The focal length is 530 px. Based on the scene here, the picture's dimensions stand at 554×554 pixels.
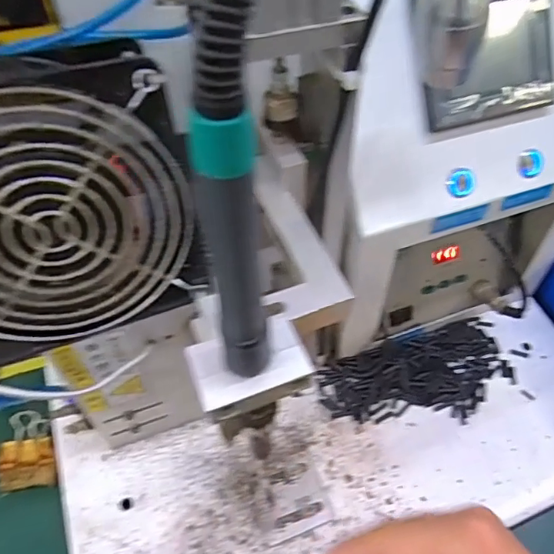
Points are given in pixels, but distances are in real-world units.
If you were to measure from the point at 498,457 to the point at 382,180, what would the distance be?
0.723 feet

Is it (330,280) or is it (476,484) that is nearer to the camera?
(330,280)

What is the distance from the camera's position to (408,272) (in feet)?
1.284

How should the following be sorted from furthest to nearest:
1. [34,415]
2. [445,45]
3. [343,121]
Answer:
[34,415] > [343,121] > [445,45]

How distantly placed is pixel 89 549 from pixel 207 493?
0.076 meters

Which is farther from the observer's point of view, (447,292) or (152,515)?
(447,292)

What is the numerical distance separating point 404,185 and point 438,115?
0.044 m

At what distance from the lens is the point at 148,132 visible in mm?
223

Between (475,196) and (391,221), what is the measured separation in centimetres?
6.0

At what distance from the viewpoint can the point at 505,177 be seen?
0.311 metres

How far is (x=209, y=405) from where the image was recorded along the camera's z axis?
0.184 metres

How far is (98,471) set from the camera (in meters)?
0.367

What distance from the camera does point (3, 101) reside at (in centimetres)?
19.8

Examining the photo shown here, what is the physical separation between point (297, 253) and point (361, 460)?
7.84 inches

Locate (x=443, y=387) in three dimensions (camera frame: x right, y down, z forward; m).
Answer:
(0.128, 0.085, 0.391)

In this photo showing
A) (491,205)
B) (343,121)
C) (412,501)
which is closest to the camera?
(343,121)

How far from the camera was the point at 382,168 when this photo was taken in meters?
0.286

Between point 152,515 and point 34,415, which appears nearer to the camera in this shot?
point 152,515

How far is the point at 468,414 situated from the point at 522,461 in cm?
4.8

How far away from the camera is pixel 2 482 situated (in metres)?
0.377

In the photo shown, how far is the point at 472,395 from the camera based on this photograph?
0.390m

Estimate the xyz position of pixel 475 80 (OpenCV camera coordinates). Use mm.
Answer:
(111, -110, 286)

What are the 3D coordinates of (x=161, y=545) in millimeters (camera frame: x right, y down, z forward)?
(-71, 169, 337)
